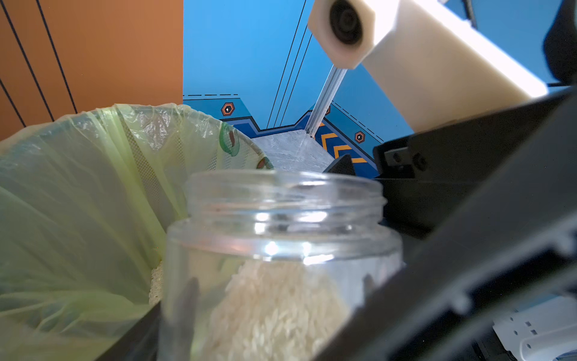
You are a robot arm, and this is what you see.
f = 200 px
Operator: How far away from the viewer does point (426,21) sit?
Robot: 73 mm
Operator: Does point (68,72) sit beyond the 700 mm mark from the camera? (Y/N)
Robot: N
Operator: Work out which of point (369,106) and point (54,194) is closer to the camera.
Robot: Point (54,194)
